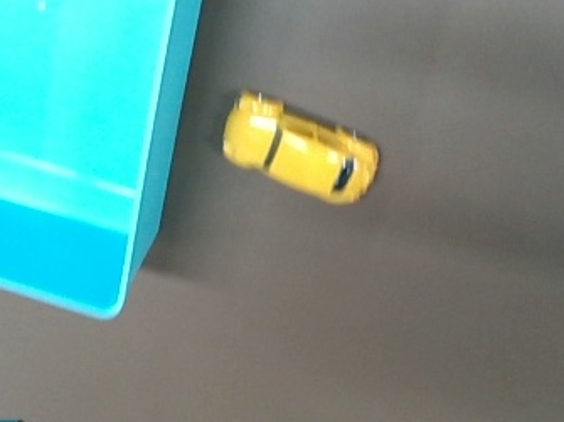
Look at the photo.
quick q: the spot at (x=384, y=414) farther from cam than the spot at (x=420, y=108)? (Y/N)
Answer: Y
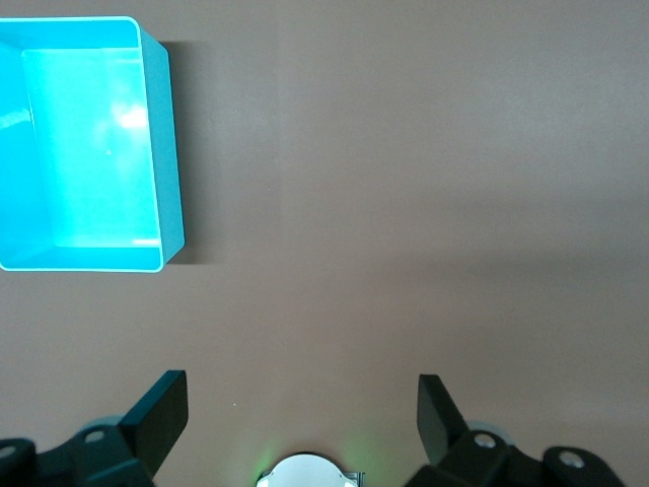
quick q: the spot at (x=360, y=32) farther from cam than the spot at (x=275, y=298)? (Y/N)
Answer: N
